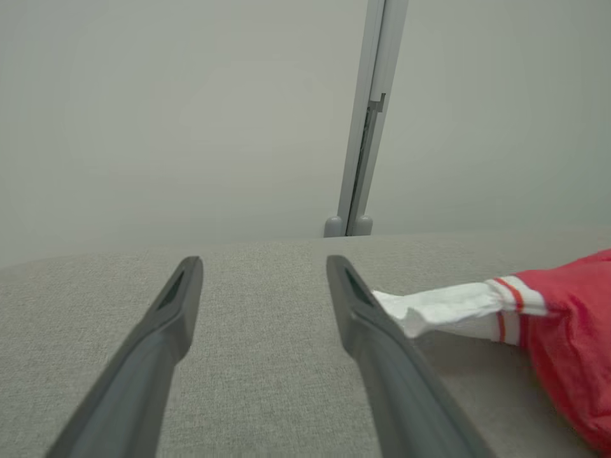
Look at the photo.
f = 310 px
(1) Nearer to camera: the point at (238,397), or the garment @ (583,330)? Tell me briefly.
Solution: the garment @ (583,330)
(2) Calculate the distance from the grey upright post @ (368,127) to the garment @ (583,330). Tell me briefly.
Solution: Best guess: 578 mm.
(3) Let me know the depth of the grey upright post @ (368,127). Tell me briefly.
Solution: Roughly 679 mm.
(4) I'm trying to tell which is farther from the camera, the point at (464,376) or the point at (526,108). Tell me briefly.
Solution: It would be the point at (526,108).
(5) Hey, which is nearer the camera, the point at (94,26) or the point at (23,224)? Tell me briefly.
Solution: Going with the point at (94,26).
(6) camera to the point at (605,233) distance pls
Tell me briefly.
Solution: Maybe 483 mm.
